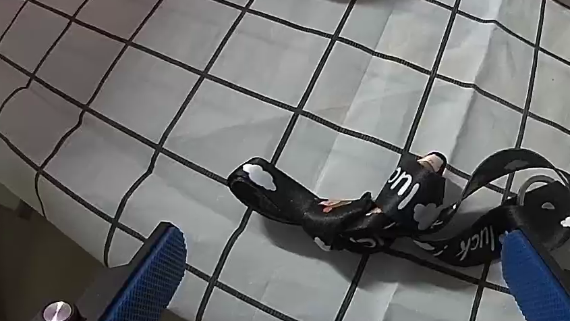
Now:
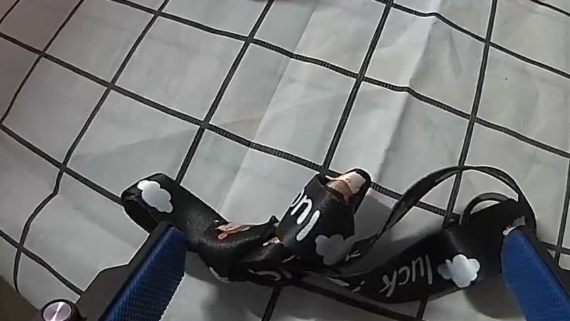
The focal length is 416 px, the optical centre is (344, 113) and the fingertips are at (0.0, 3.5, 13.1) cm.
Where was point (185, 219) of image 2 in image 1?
[288, 197]
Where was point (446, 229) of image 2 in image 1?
[505, 205]
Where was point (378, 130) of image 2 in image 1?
[449, 120]
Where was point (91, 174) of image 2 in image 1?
[190, 155]
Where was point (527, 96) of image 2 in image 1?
out of view
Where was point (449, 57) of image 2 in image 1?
[506, 59]
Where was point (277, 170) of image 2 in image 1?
[365, 153]
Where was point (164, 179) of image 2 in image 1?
[262, 162]
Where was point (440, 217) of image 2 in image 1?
[500, 195]
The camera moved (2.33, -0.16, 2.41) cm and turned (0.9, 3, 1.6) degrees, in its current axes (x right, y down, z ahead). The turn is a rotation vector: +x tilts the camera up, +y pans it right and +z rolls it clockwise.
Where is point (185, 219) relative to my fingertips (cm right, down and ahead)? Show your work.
Same point in image 1: (288, 197)
Lens distortion: too large to triangulate
Depth by eye: about 11.9 cm
Right of the camera: about -4.9 cm
Down from the camera: about 3.3 cm
From the fingertips = (right, down, depth) - fingertips = (-4.9, 3.3, 11.9) - (0.0, 3.5, 13.1) = (-4.9, -0.2, -1.2) cm
Between the fingers? maybe
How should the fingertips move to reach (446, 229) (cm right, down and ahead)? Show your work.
Same point in image 1: (505, 205)
Lens distortion: too large to triangulate
Depth by eye: about 12.4 cm
Right of the camera: about 3.2 cm
Down from the camera: about 3.6 cm
From the fingertips = (right, down, depth) - fingertips = (3.2, 3.6, 12.4) - (0.0, 3.5, 13.1) = (3.2, 0.1, -0.7) cm
Between the fingers? maybe
